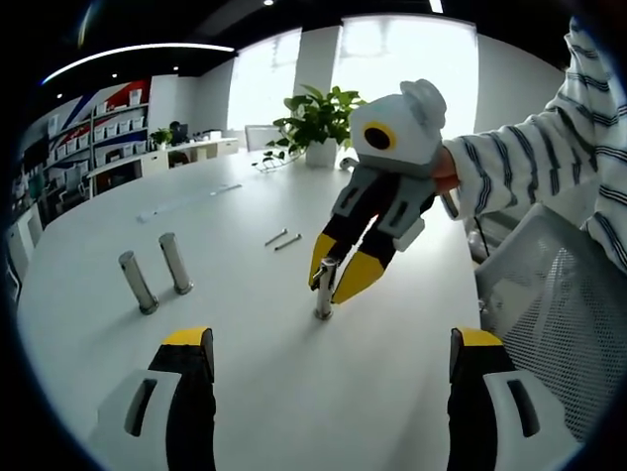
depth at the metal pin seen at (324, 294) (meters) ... 0.17
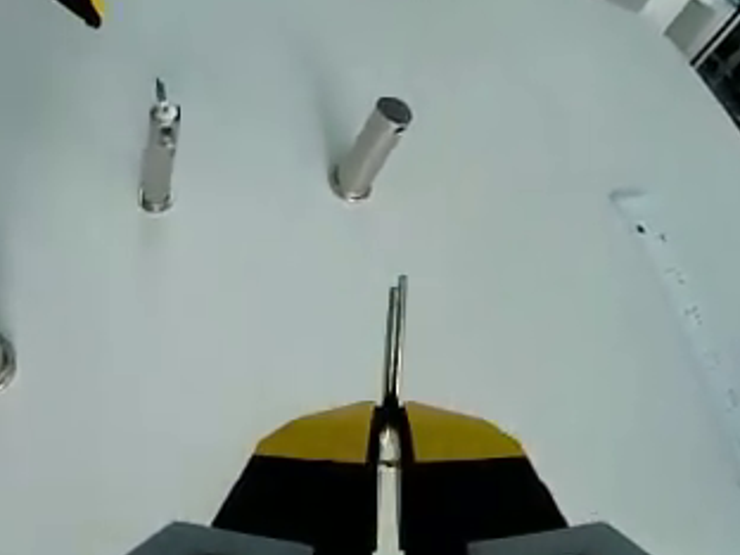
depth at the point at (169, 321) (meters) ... 0.21
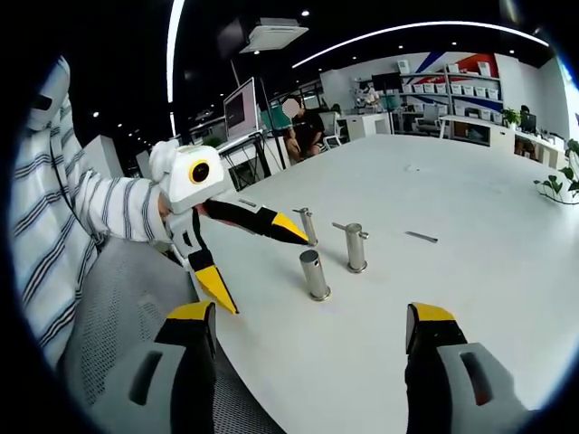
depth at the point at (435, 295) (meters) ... 0.17
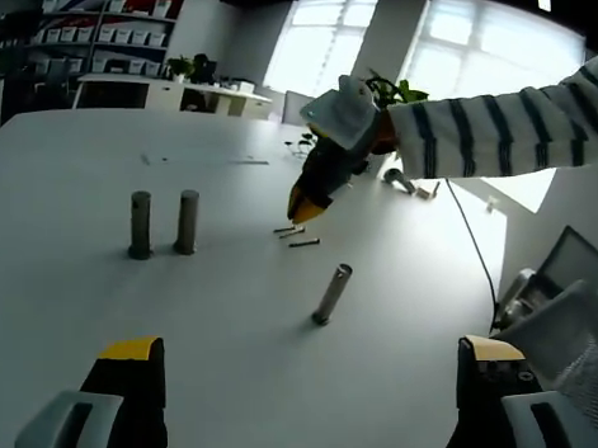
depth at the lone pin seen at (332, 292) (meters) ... 0.22
